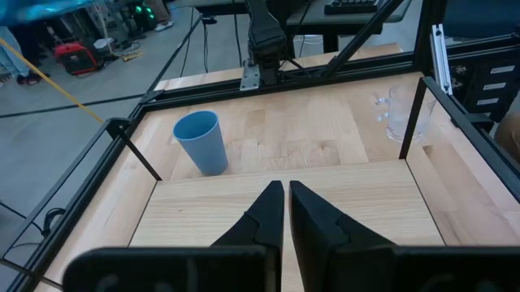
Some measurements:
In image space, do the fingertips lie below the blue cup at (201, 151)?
yes
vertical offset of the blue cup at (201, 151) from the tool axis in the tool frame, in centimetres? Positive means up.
-10.1
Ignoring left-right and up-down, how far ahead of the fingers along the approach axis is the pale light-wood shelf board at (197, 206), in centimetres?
24.8
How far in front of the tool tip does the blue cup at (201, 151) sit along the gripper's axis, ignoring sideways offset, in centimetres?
32.3
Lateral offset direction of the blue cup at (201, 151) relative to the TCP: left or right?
left
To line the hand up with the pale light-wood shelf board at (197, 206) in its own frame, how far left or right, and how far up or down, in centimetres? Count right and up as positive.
(-10.8, -16.3)
